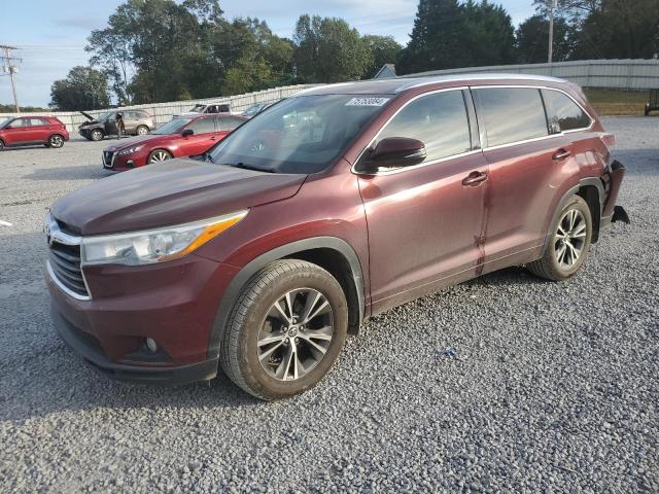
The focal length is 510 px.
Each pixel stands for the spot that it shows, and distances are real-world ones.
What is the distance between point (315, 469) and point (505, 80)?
3307 mm

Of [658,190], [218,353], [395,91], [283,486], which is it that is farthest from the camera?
[658,190]

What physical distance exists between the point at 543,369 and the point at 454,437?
3.10ft

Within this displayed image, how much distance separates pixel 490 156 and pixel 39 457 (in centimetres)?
337

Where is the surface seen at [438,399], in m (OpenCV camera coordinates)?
(0.62, 0.87, 2.91)

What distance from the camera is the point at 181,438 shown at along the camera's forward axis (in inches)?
105

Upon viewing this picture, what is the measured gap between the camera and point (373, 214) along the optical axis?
3.13 meters

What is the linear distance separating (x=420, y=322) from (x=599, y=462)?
166 centimetres

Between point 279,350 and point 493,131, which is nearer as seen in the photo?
point 279,350

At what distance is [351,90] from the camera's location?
3955 mm

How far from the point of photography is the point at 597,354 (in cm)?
335

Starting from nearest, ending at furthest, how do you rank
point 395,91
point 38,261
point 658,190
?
point 395,91
point 38,261
point 658,190

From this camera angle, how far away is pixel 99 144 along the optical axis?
2377cm

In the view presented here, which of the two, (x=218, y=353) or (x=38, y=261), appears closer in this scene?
(x=218, y=353)

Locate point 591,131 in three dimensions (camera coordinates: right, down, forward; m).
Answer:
(2.38, -1.05, 4.66)

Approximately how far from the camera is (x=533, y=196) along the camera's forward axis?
4059mm

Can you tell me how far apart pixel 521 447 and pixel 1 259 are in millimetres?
5559

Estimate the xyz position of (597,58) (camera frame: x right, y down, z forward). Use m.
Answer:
(32.76, -23.07, 62.62)

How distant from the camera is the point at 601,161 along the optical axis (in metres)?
4.63

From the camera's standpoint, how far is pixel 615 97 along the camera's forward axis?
3597 cm

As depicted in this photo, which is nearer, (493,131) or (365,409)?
(365,409)

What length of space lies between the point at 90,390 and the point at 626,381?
3.20 meters

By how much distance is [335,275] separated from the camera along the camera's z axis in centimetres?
318
